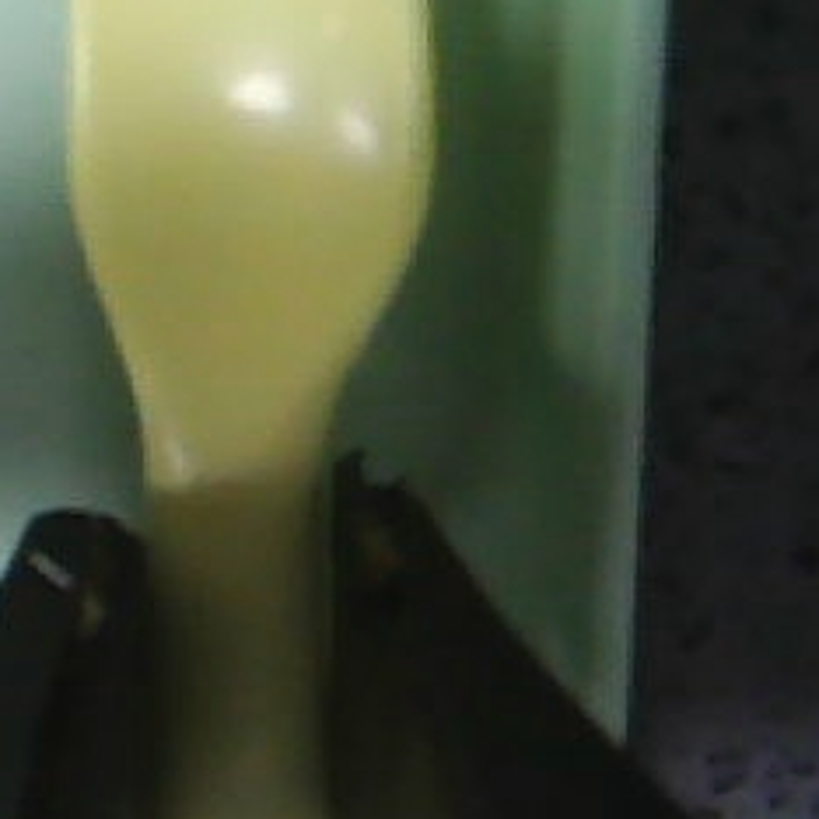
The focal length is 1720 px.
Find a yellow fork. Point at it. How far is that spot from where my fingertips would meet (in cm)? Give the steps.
Where the fingertips would meet: pixel (243, 642), depth ≈ 11.7 cm
Yellow fork: pixel (253, 103), depth ≈ 10.9 cm
Forward = object depth - fingertip depth = 10.9 - 11.7 = -0.8 cm
Right of the fingertips ≈ 0.0 cm
Down from the fingertips ≈ -3.6 cm
Distance = sqrt(forward^2 + right^2 + down^2) = sqrt((-0.8)^2 + 0.0^2 + (-3.6)^2) = 3.7 cm
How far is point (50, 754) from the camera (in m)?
0.083
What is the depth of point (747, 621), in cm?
13.5
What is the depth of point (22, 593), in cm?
10.0
